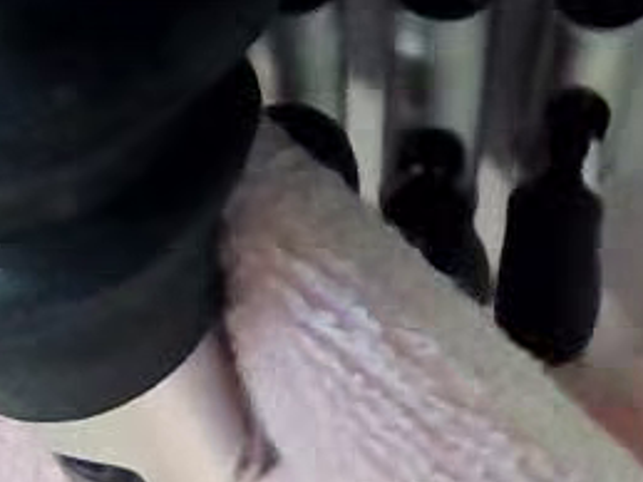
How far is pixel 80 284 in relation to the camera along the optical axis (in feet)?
0.201

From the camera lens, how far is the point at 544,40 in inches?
3.83

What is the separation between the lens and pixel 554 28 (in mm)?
95

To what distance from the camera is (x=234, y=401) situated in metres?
0.074

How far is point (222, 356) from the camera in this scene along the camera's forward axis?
0.070 m

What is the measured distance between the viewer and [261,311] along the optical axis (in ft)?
0.229

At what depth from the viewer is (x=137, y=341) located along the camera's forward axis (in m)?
0.063

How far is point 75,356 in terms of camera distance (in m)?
0.063

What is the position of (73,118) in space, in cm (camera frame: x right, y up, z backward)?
(-1.7, 0.9, -5.4)

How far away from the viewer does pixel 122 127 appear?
5.7cm
